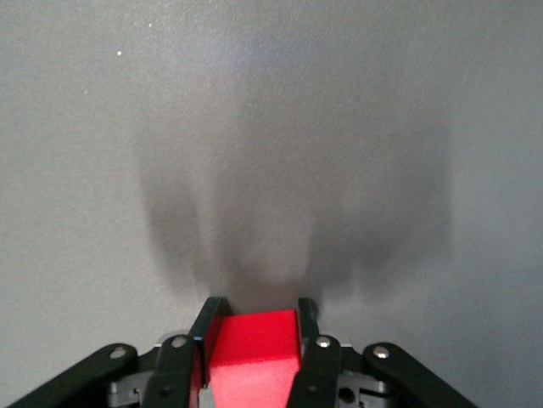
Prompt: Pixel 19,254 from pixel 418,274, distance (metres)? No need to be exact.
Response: 0.19

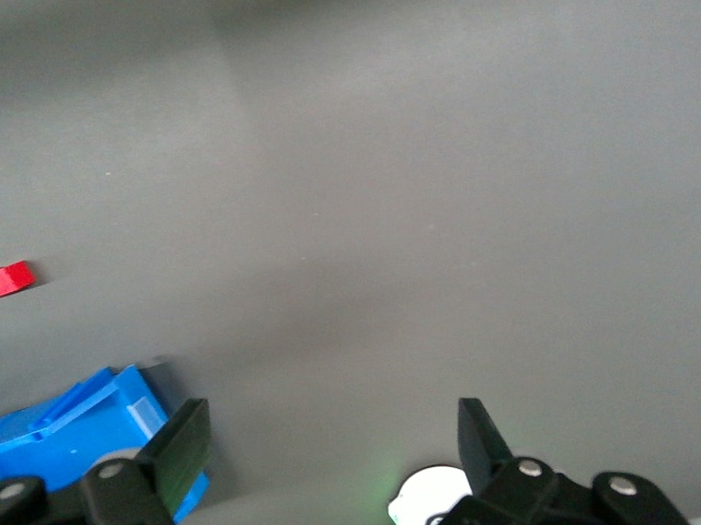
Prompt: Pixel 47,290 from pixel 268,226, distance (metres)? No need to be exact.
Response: 0.36

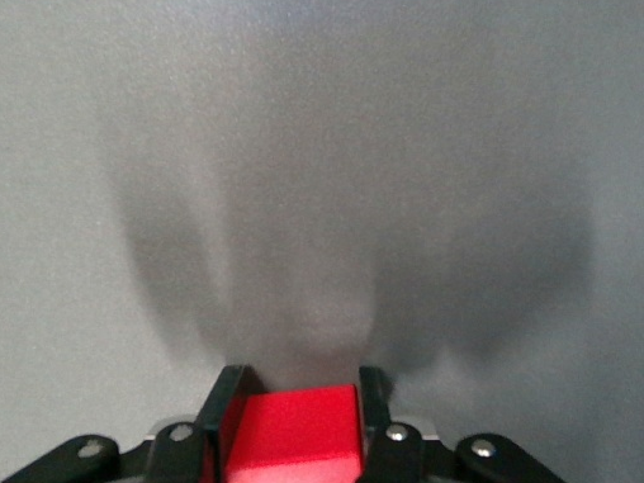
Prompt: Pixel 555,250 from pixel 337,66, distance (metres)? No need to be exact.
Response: 0.08

